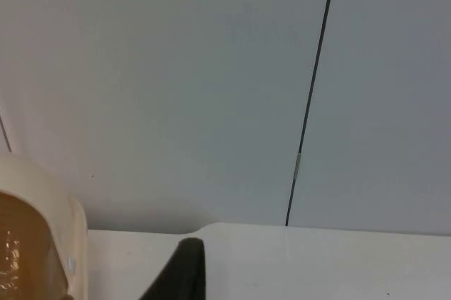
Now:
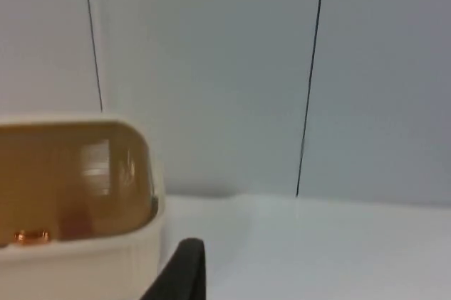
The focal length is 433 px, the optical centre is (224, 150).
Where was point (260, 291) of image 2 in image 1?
out of view
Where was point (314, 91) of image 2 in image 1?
[318, 87]
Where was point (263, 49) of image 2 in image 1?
[242, 25]
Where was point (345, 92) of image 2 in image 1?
[364, 89]
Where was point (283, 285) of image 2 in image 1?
out of view
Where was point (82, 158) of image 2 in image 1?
out of view
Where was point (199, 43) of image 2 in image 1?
[136, 15]
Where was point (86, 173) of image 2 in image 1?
out of view
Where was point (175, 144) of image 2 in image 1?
[114, 158]
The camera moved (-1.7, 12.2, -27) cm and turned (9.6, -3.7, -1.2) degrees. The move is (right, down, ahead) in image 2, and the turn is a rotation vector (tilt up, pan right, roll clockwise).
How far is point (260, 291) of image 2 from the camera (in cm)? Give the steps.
In image 1: out of view, so can't triangulate
Estimated depth ~ 67.9 cm
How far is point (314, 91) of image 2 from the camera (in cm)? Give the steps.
In image 1: (318, 87)
Lens distortion: small
Corrected for the turn = (318, 87) rotated by (-9.6, 3.7, 1.2) degrees = (347, 162)
Disparity in y = 162 - 91 = 71 px
Pixels from centre = 162 - 150 = 12 px
Depth = (focal length * move down - pixels from centre * move ahead) / disparity = (433 * 12.2 - 12 * (-27)) / 71 = (5282.6 - (-324)) / 71 = 5606.6 / 71 = 79.0 cm
